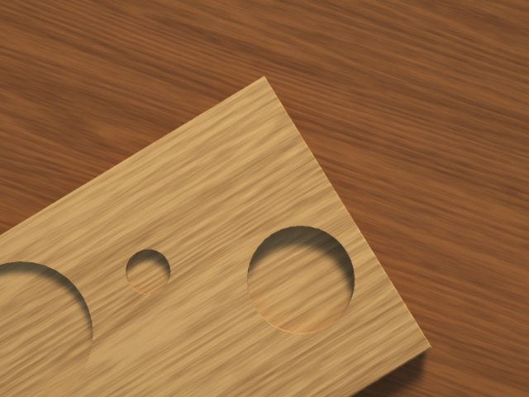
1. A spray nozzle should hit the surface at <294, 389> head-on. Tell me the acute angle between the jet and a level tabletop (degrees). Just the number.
90
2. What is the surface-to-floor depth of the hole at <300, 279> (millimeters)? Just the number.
5
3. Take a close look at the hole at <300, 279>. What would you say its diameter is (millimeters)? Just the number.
34
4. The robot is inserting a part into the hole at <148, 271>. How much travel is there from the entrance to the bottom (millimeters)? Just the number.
3
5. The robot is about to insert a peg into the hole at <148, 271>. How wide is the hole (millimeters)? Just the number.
14
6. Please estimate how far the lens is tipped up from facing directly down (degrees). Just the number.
5
